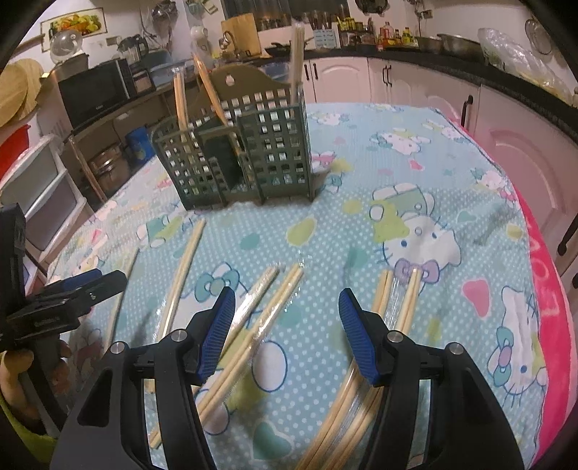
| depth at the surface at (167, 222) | 11 in. |
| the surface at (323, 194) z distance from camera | 10 in. |
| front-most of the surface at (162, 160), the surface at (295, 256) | The surface at (295, 256). |
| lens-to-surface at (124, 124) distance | 42 in. |
